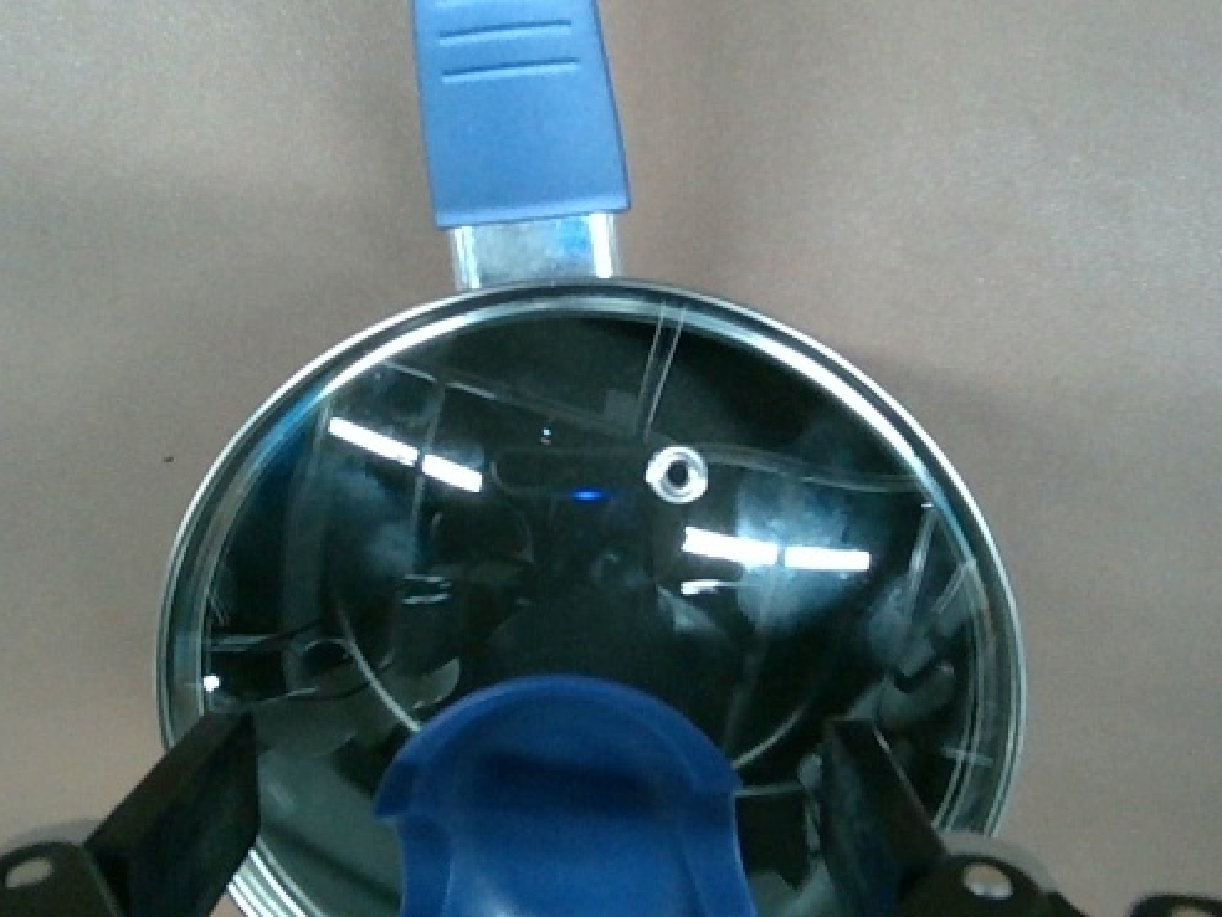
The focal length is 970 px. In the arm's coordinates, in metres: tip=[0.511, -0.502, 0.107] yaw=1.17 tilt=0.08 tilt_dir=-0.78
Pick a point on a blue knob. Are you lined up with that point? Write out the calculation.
Blue knob: at (562, 838)
Spot straight below the gripper: (541, 772)
Offset right in the picture ≈ 0.004 m
Offset up in the picture ≈ -0.003 m
Picture right, in the arm's axes = (cos(yaw), sin(yaw)) = (cos(1.17), sin(1.17)) = (0.390, 0.921)
Picture up, in the arm's axes = (-sin(yaw), cos(yaw)) = (-0.921, 0.390)
Move = offset right × picture right + offset up × picture up = 0.004 × (0.390, 0.921) + (-0.003) × (-0.921, 0.390) = (0.004, 0.003) m
Target = tip + move = (0.511, -0.502) + (0.004, 0.003) = (0.515, -0.499) m
Length of the move = √(0.004² + 0.003²) = 0.005 m
Lined up (within 0.02 m)? 0.005 < 0.02, so yes
